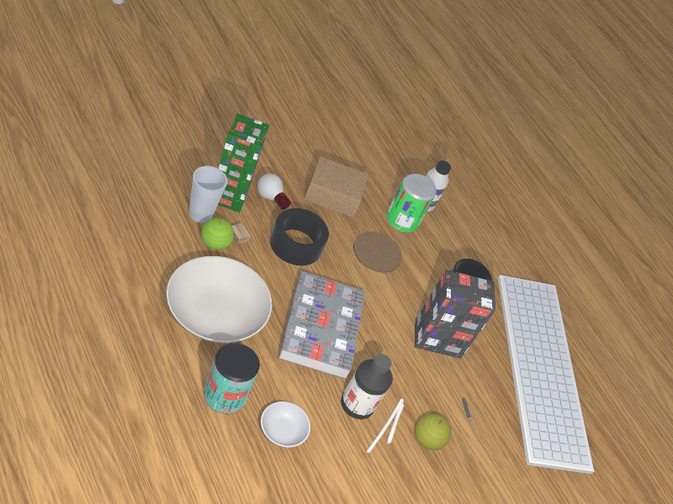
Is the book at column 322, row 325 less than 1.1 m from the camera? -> nope
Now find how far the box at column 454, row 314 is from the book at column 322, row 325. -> Straight line: 0.24 m.
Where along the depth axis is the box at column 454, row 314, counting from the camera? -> It's 1.66 m away.
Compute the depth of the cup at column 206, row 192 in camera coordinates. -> Roughly 1.71 m.
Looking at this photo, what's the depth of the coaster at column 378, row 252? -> It's roughly 1.87 m from the lens.
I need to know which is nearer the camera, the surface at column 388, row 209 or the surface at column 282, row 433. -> The surface at column 282, row 433 sits closer.
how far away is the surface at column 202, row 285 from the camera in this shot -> Depth: 1.68 m.
